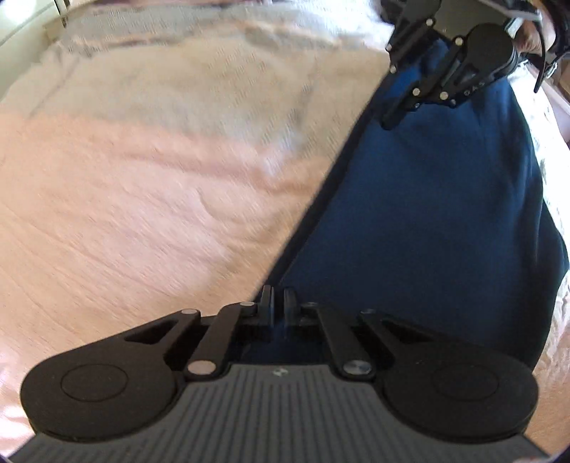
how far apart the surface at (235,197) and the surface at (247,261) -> Close to 5.7cm.
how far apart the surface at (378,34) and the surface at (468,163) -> Close to 29.6cm.
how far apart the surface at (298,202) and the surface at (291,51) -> Close to 24.4cm.
